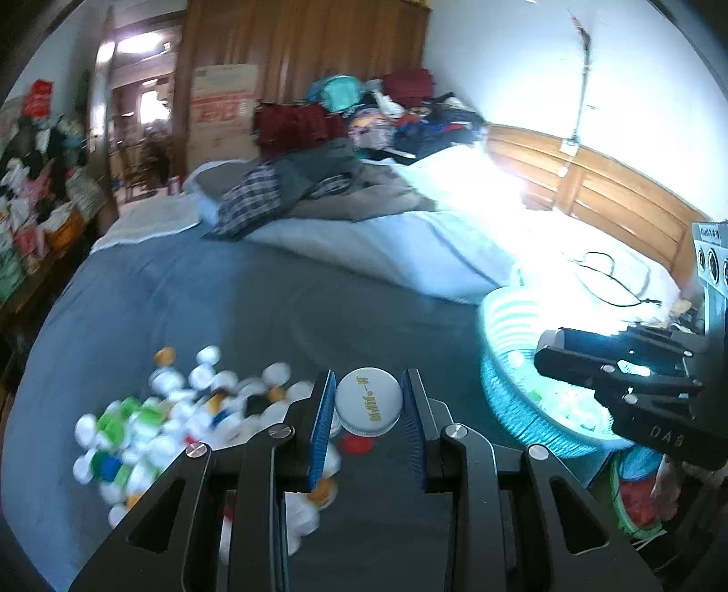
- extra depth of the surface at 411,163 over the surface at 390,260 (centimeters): 77.0
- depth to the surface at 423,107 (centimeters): 149.3
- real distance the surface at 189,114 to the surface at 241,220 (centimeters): 115.5
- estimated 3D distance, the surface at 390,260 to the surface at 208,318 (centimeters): 40.9
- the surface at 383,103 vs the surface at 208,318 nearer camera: surface at 208,318
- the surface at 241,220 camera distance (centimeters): 68.4
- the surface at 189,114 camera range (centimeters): 106.8
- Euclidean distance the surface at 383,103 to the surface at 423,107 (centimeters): 27.3
